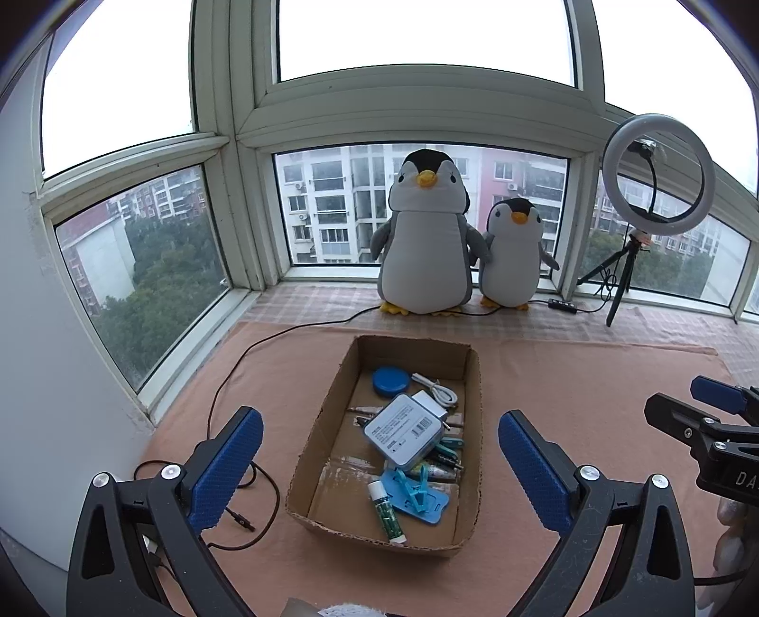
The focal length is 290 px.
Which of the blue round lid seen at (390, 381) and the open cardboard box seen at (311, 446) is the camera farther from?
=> blue round lid
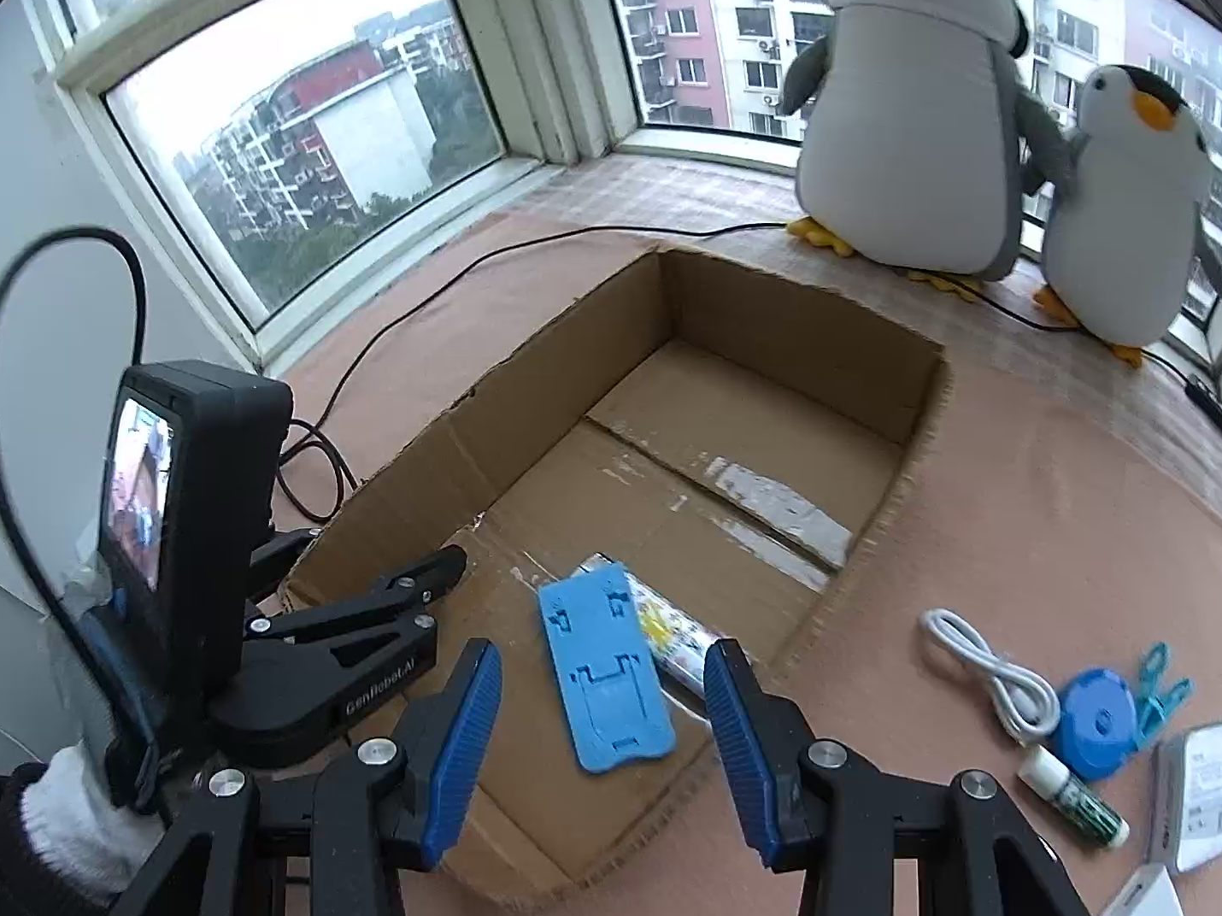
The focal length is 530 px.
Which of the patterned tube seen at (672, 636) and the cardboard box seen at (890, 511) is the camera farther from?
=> patterned tube
